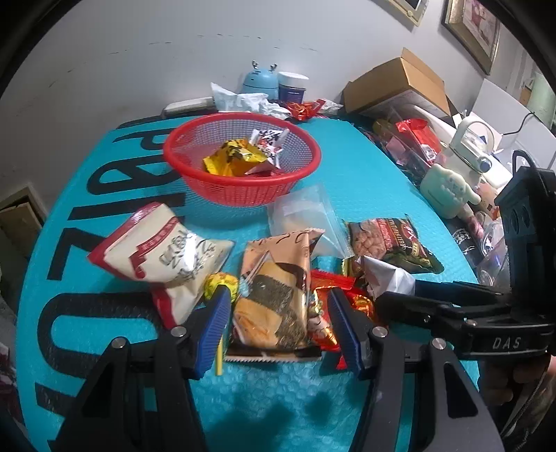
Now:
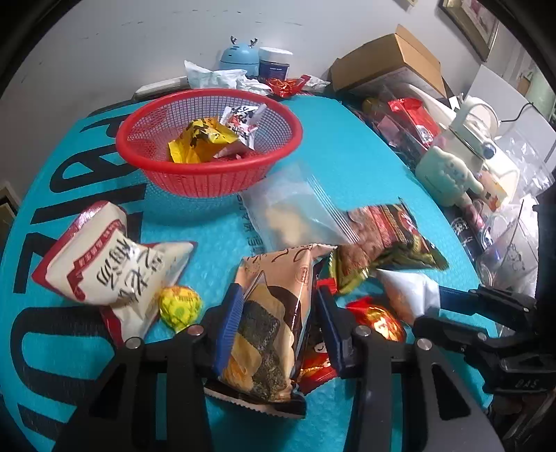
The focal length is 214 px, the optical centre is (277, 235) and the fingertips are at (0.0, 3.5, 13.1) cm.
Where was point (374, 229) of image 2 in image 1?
[379, 236]
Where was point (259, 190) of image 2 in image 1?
[284, 202]
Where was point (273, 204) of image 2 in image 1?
[296, 214]
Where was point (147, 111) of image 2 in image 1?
[186, 129]
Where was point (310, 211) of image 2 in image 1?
[326, 221]
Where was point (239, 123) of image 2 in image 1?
[267, 145]
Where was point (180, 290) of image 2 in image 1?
[225, 275]
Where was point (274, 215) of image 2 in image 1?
[294, 224]
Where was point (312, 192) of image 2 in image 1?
[328, 206]
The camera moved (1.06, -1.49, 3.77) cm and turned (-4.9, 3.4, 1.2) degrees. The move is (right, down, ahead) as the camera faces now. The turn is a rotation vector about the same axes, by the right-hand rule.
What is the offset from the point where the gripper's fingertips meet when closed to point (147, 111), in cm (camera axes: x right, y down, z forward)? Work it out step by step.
Match in image 1: (186, 129)
Lens distortion: too large to triangulate
Estimated depth ≈ 17.4 cm
Right of the camera ≈ -14.2 cm
Down from the camera ≈ -13.6 cm
From the fingertips = (right, down, depth) − fingertips = (-14.2, -13.6, 17.4) − (0.0, 3.5, 13.1) = (-14.2, -17.1, 4.3) cm
Would the fingertips close on that exact spot? no
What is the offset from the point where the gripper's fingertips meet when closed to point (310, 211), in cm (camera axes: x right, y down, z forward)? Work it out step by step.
Match in image 1: (326, 221)
Lens distortion: small
Corrected for the turn = (326, 221) rotated by (4.9, -3.4, -1.2) degrees = (313, 202)
Shift in y = 202 − 211 = -9 px, too small to triangulate
Estimated depth ≈ 15.2 cm
Right of the camera = (x − centre x) × depth ÷ focal length = (310 − 277) × 15.2 ÷ 214 = 2.3 cm
Down from the camera = (y − centre y) × depth ÷ focal length = (211 − 235) × 15.2 ÷ 214 = -1.7 cm
From the fingertips = (right, down, depth) − fingertips = (2.3, -1.7, 15.2) − (0.0, 3.5, 13.1) = (2.3, -5.2, 2.1) cm
Would the fingertips close on that exact spot? no
